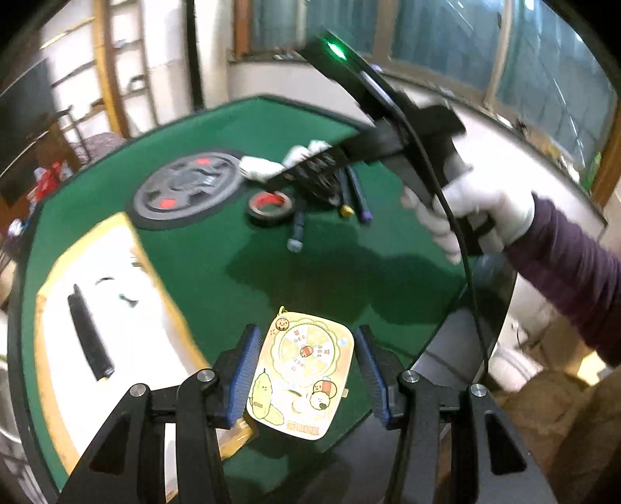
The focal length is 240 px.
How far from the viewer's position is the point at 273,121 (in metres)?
0.51

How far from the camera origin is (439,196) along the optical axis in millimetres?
127

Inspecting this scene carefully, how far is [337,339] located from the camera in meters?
0.12

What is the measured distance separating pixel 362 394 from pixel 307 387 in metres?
0.09

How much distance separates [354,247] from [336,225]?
38 millimetres

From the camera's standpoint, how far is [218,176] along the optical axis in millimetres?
344

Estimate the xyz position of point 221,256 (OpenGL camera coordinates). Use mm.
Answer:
(-93, 11, -250)

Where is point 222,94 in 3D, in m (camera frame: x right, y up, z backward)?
(-0.709, 1.452, -1.532)

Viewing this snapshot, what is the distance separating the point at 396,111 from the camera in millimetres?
108

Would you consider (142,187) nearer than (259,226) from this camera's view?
No

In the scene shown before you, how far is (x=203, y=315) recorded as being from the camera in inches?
8.17

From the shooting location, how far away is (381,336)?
204 millimetres

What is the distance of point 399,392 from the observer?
7.3cm

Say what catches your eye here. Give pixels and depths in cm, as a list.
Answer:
- yellow cartoon keychain card [300,374]: 11.7 cm
- green table [232,252]: 25.4 cm

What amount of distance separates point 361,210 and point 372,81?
7.51 inches

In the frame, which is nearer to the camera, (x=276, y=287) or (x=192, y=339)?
(x=192, y=339)

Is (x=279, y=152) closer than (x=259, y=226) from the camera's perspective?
No

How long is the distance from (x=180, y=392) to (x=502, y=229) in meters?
0.22
